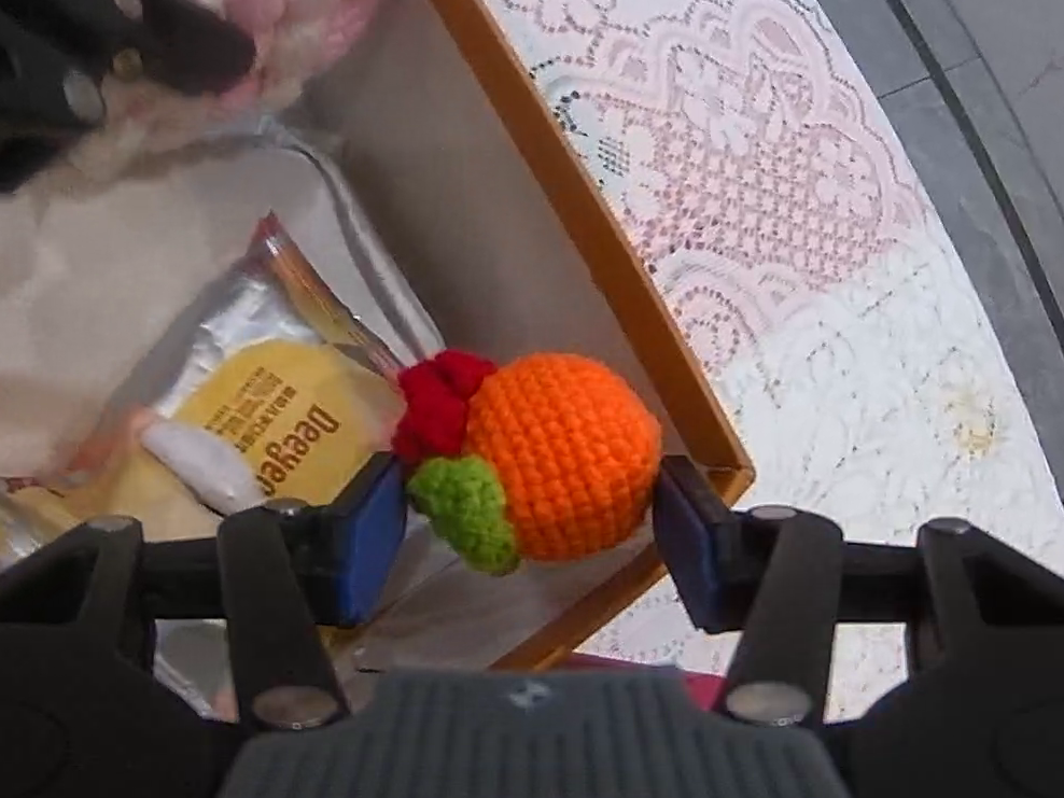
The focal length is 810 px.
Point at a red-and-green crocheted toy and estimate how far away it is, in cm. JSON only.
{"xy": [532, 458], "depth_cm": 12.7}
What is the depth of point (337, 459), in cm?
19.4
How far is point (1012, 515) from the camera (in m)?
0.41
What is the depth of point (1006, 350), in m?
1.16
